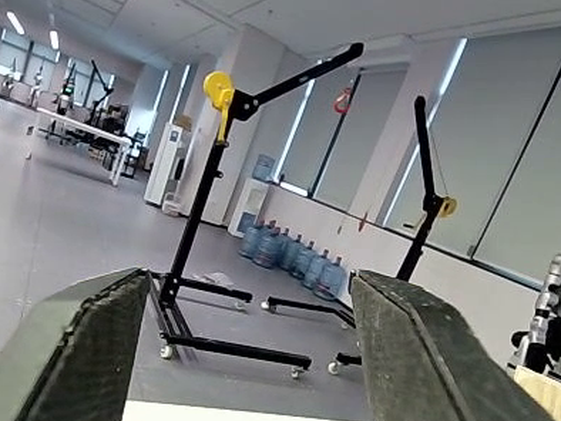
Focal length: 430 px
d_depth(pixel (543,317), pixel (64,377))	1.831 m
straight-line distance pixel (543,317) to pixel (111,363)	2.196 m
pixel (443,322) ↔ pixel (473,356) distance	0.007 m
